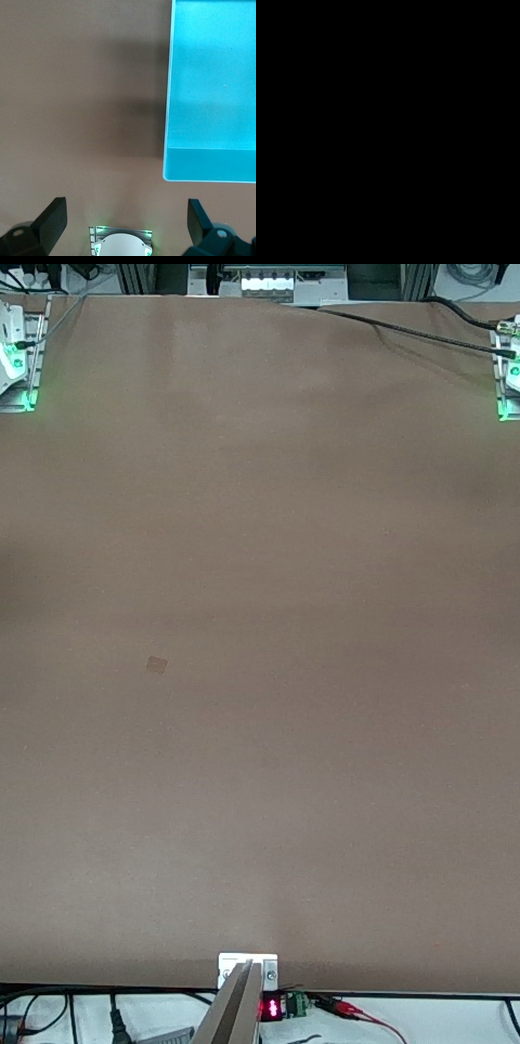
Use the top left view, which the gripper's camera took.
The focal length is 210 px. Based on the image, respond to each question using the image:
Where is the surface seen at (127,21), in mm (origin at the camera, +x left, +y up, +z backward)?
(1, 188, -363)

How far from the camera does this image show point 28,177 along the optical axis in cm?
56.2

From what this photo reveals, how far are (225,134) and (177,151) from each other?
113mm

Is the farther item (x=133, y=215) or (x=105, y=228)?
(x=105, y=228)

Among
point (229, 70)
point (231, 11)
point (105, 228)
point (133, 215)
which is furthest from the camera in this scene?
point (105, 228)

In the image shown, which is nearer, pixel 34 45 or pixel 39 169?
pixel 34 45

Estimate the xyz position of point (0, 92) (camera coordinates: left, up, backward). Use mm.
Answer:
(267, 75, -452)

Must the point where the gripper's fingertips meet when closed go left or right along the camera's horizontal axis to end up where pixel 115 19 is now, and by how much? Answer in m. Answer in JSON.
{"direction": "left", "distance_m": 0.023}

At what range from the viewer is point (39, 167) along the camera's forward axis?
542mm

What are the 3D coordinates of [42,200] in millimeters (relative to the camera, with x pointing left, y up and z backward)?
(240, -205, -599)

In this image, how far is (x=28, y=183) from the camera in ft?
1.88

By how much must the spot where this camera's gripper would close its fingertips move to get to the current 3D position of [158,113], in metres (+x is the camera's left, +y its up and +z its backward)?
(-0.064, 0.091, -0.275)

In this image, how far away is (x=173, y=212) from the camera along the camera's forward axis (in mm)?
576

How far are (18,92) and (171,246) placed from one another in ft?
2.03

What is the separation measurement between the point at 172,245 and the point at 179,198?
209 millimetres

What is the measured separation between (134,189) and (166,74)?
0.31 metres

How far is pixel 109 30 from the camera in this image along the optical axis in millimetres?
373

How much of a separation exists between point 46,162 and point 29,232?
1.472 feet

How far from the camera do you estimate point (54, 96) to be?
1.458 feet

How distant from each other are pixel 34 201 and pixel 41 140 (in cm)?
21.5

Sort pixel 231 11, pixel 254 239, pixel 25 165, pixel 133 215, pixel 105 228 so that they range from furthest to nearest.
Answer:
1. pixel 105 228
2. pixel 133 215
3. pixel 25 165
4. pixel 231 11
5. pixel 254 239

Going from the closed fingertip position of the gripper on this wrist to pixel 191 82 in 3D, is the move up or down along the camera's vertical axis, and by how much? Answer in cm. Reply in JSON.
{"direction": "up", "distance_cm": 15.1}

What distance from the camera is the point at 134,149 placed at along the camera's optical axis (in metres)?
0.49

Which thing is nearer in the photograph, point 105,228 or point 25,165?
point 25,165

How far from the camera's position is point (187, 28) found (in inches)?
14.12

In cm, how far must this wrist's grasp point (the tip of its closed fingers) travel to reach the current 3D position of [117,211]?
46.8

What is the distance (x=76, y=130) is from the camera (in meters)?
0.48
